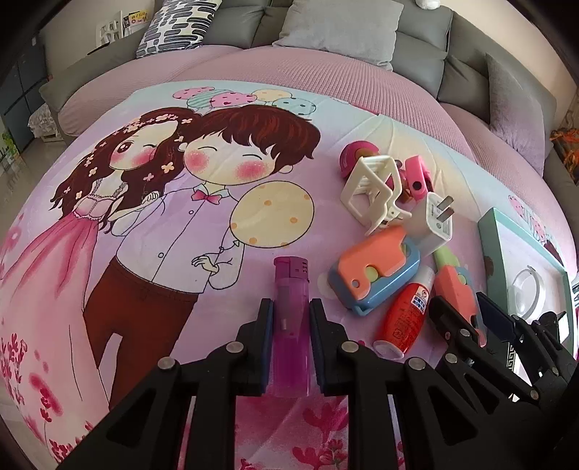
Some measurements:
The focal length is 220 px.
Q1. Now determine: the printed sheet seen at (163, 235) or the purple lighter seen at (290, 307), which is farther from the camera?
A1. The printed sheet is deeper.

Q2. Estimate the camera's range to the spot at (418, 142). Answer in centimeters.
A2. About 25.1 centimeters.

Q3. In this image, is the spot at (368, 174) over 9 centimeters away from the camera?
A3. yes

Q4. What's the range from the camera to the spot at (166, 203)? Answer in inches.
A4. Roughly 6.4 inches from the viewpoint.

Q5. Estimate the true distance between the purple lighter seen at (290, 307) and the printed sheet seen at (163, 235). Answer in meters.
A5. Just about 0.108 meters.

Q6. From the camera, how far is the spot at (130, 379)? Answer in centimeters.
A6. I'd say 9.5 centimeters.

